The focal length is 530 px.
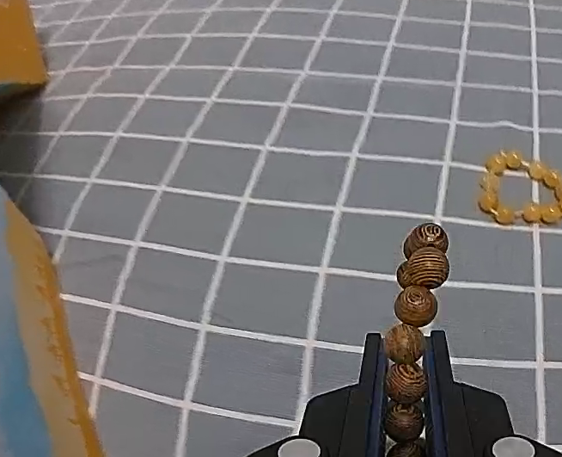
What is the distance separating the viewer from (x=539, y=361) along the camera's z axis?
20.0cm

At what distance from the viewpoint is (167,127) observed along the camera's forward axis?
32.0 cm

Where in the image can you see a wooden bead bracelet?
[416,299]

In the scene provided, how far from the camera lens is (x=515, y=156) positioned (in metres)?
0.26

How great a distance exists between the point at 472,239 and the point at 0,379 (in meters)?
0.21

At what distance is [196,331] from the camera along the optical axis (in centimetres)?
23.8

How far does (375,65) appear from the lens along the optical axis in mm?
331

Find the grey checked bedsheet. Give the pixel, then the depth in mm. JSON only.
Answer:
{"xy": [321, 24], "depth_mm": 369}

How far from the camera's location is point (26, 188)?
12.26 inches

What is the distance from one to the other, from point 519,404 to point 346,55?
24.8 cm

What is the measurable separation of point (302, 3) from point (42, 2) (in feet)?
0.97

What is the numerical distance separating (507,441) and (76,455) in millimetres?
181

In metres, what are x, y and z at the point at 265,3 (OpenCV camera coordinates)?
(-0.018, -0.178, 0.398)

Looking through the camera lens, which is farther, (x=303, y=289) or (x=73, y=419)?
(x=303, y=289)

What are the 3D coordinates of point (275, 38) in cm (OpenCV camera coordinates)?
(-0.8, -13.5, 36.4)

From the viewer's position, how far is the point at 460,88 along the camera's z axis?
12.15 inches

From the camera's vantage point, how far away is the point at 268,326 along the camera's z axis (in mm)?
233

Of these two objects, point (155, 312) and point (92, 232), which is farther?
point (92, 232)

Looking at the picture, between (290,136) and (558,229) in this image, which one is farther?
(290,136)
